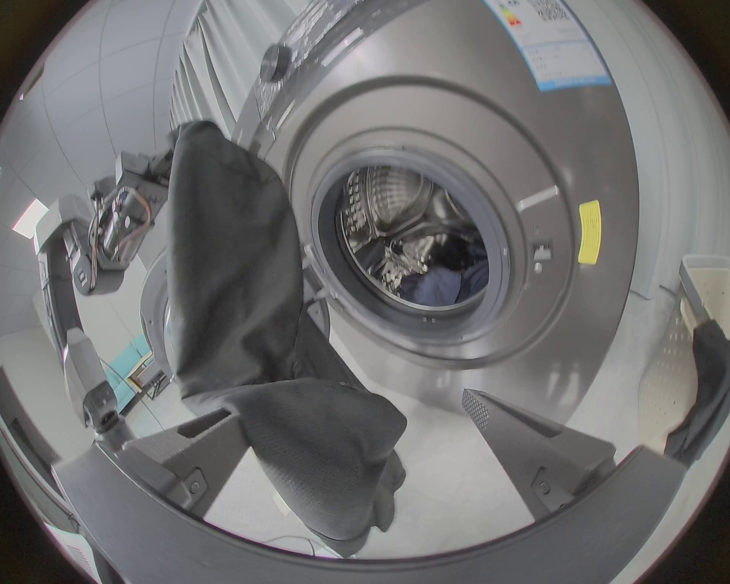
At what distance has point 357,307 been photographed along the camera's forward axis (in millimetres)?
412

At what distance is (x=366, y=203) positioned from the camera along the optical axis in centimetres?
57.8

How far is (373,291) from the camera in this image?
44.2cm

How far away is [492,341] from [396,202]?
0.44m

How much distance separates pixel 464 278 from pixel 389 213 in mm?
289

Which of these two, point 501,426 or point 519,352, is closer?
point 501,426

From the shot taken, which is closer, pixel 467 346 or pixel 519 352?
pixel 519 352

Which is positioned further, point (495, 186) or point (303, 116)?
point (303, 116)

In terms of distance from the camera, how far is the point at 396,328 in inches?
15.03

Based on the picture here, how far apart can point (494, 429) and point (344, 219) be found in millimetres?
401

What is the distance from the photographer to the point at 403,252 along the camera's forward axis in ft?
2.13

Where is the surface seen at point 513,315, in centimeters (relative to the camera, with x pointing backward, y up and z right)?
(-20.6, -3.0, 18.0)

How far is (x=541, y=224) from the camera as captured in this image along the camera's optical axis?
0.14 metres

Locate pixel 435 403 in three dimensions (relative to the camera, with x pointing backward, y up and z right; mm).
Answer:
(-478, -310, 193)

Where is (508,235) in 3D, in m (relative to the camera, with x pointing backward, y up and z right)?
(-0.163, 0.054, 0.140)

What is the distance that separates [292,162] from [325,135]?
86 mm

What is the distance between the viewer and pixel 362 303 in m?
0.41

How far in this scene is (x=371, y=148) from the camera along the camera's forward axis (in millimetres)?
190

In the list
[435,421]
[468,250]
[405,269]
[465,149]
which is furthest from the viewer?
[405,269]

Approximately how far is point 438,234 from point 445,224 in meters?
0.05

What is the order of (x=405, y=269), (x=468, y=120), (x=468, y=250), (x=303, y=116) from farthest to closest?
(x=405, y=269), (x=468, y=250), (x=303, y=116), (x=468, y=120)

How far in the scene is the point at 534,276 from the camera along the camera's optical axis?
166mm

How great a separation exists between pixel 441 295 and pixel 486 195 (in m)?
0.32
